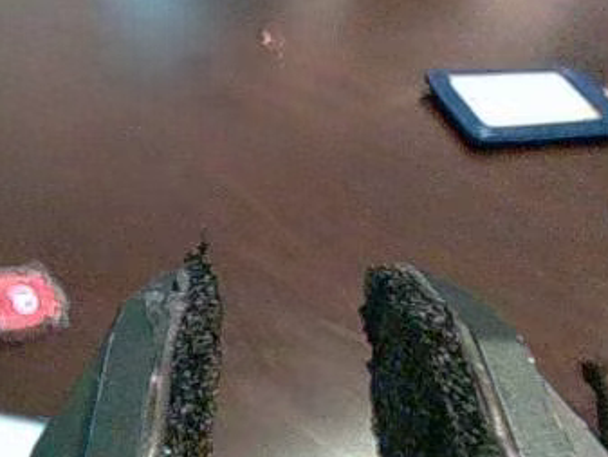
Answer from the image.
The camera's distance to the spot at x=195, y=311 comes out to 3.5 inches.
The spot at x=141, y=306 appears at a camera distance of 3.5 inches.
The range from the camera to the spot at x=509, y=186 is 13.4 inches.
In camera coordinates, the spot at x=479, y=51 has a depth of 18.1 inches.
Measured from the camera, the spot at x=318, y=89 is 15.4 inches away.
The actual distance between the spot at x=479, y=51 and the spot at x=318, y=89 is close to 5.0 inches.
